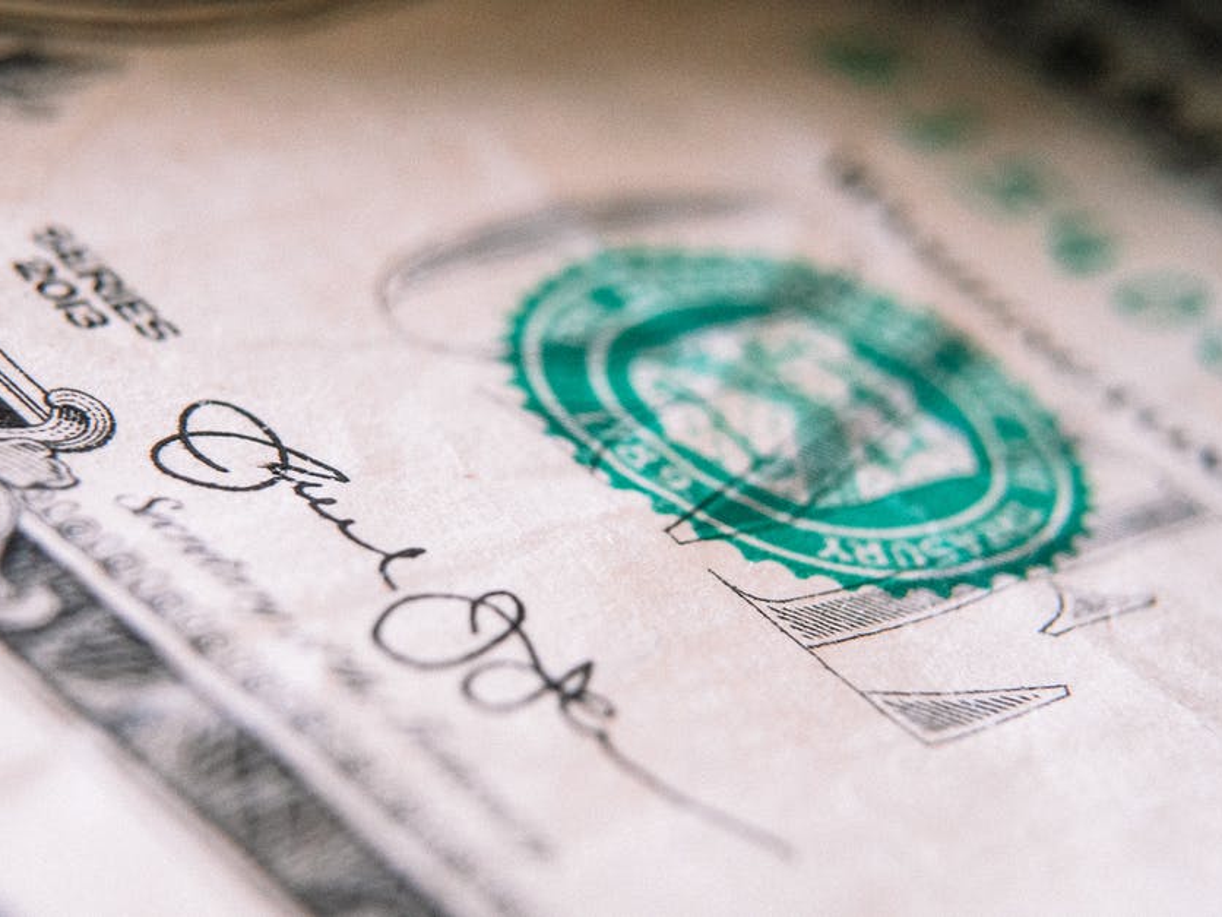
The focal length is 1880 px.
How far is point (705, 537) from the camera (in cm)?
4.9
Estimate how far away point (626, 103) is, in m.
0.065
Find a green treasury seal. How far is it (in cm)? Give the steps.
Pixel: (798, 419)
Edge pixels: (515, 319), (1078, 524)
Size in pixels = √((1078 − 515)² + (524 − 319)²) = 599 px
Real size ≈ 1.7 cm
Distance = focal length × real size / size in pixels = 1880 × 1.7 / 599 = 5.3 cm
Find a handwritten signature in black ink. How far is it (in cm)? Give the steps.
Pixel: (420, 616)
Edge pixels: (179, 420), (788, 853)
Size in pixels = √((788 − 179)² + (853 − 420)²) = 747 px
Real size ≈ 1.8 cm
Distance = focal length × real size / size in pixels = 1880 × 1.8 / 747 = 4.5 cm
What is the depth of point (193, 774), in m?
0.041
